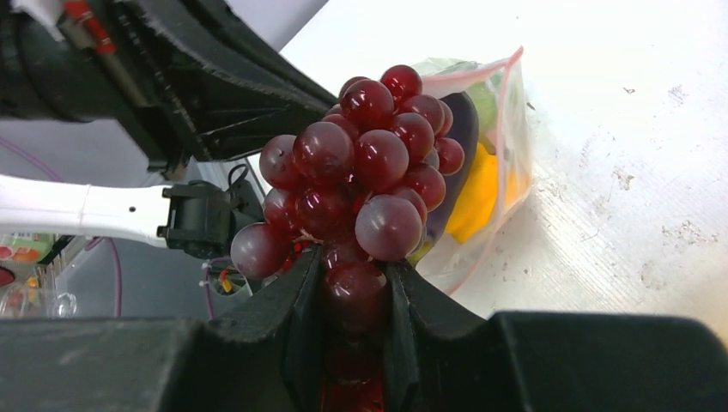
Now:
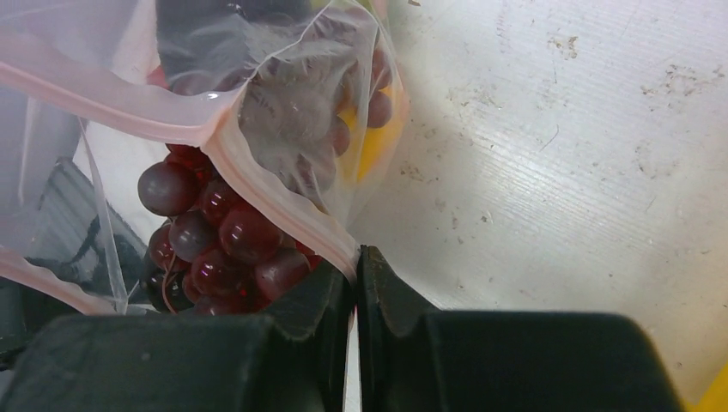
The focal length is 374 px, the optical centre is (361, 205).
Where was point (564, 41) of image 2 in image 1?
[624, 176]
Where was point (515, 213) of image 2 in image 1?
[548, 275]
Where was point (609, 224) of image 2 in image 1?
[608, 305]
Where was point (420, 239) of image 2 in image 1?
[477, 267]
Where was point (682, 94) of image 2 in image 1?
[687, 242]
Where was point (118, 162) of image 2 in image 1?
hidden
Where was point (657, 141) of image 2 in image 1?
[659, 265]
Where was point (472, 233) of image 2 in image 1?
[514, 277]
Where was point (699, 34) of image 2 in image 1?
[712, 208]
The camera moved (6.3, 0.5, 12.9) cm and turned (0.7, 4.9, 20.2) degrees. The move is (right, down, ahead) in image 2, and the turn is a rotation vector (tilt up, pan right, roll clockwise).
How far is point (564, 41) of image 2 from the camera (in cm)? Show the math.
Same point in image 1: (624, 176)
Lens distortion: small
Corrected for the turn = (624, 176) rotated by (-0.7, -4.9, -20.2) degrees = (555, 103)
Parallax in y = 103 - 41 = 62 px
Pixels from centre = 103 - 205 = -102 px
Depth = (focal length × move down - pixels from centre × move ahead) / parallax = (374 × 0.5 - (-102) × 12.9) / 62 = (187 - (-1315.8)) / 62 = 1502.8 / 62 = 24.2 cm
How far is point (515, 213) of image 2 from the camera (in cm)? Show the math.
Same point in image 1: (548, 275)
Lens distortion: small
Corrected for the turn = (548, 275) rotated by (-0.7, -4.9, -20.2) degrees = (523, 216)
Parallax in x = 523 - 515 = 8 px, too small to triangulate
Depth by eye ≈ 25.1 cm
